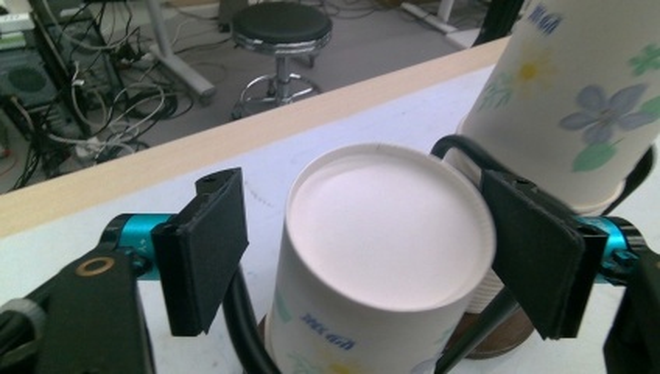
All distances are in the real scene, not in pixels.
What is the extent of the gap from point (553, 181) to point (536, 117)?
2.6 cm

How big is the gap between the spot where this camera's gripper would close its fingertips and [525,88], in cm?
7.3

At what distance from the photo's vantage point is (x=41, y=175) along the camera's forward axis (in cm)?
110.0

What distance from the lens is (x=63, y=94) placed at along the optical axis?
1106 mm

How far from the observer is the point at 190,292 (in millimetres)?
70

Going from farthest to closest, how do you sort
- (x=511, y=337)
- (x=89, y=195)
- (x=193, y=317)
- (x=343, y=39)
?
(x=343, y=39) > (x=89, y=195) > (x=511, y=337) > (x=193, y=317)

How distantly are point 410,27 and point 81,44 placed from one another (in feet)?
6.153

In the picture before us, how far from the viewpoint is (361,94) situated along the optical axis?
17.06 inches

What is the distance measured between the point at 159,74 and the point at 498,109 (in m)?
1.757

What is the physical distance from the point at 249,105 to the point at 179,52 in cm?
67.5

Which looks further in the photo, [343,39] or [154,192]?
[343,39]

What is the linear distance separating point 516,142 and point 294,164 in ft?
0.669

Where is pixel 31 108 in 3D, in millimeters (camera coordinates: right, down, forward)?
(-946, -247, 1066)

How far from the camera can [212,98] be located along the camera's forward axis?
149.8cm

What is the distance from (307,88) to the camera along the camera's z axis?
4.801 ft

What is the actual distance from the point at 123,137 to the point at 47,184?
1.111 meters

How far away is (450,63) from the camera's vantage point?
1.693 ft

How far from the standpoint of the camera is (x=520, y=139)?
0.410 ft

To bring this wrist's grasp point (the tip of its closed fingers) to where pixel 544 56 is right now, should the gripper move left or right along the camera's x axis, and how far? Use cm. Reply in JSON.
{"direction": "right", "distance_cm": 6.1}

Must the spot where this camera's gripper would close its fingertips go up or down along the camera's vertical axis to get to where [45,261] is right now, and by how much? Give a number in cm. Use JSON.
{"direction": "down", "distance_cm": 4.3}

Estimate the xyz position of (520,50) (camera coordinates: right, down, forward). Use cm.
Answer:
(6.9, -4.9, 12.0)

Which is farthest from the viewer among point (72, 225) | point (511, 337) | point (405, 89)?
point (405, 89)

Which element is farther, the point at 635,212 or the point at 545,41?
the point at 635,212

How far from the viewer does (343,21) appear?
2247 mm

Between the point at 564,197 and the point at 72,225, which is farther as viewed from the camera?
the point at 72,225

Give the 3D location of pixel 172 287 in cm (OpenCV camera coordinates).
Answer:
(-3.3, 2.1, 7.0)

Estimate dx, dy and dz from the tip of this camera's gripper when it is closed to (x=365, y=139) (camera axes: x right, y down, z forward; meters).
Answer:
(0.026, -0.053, 0.224)
